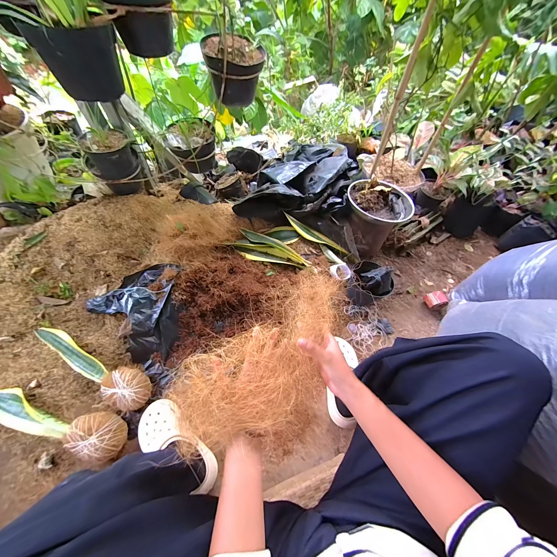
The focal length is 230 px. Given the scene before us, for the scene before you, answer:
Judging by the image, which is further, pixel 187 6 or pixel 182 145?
pixel 182 145

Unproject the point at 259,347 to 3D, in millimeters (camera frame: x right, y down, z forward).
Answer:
(-32, 113, 386)

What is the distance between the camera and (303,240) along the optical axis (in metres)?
0.982

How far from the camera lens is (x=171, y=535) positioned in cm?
29.5

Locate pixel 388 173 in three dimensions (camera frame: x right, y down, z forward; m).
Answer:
(0.497, -0.472, 1.060)

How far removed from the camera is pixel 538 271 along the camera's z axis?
28.17 inches

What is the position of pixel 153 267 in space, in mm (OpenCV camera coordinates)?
(-424, -36, 794)

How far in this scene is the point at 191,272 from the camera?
787 millimetres

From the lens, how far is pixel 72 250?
779 millimetres

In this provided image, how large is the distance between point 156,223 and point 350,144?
1.197 metres

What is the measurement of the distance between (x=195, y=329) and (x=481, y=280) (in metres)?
1.065

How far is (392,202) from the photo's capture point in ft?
2.977

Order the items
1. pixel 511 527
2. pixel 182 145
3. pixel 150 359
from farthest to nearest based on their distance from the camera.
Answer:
pixel 182 145
pixel 150 359
pixel 511 527

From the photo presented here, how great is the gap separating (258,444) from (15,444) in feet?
2.369

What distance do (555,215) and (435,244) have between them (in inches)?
17.86

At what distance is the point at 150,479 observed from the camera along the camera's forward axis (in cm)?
39.0

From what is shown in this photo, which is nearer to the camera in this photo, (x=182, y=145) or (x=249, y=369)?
(x=249, y=369)

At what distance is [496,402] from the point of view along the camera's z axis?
1.109 ft

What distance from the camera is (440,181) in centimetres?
114.4

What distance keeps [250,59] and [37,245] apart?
88.9 centimetres

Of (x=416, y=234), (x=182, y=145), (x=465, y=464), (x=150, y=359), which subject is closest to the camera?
(x=465, y=464)

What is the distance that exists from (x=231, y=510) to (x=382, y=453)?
22.0cm

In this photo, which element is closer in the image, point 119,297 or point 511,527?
point 511,527
